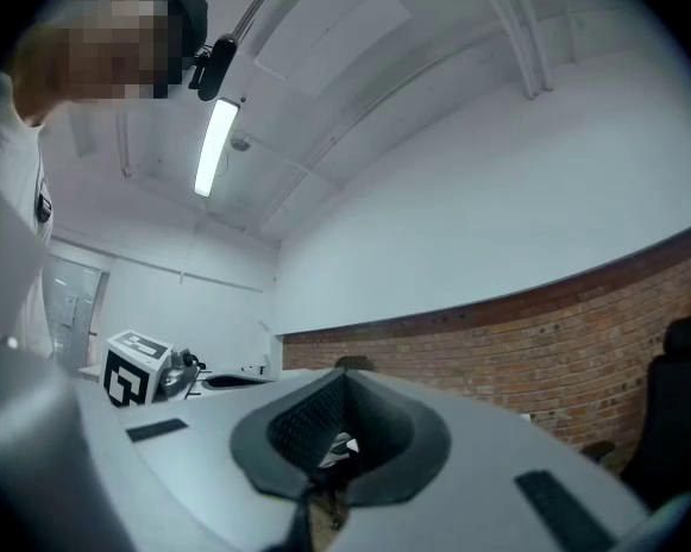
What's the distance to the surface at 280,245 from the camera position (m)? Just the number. 3.205
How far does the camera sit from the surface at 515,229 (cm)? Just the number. 73.7
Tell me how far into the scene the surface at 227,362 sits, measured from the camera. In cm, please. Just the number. 210.4
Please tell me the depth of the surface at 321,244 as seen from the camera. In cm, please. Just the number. 211.6
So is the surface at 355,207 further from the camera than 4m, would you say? no
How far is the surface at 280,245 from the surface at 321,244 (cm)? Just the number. 143.5
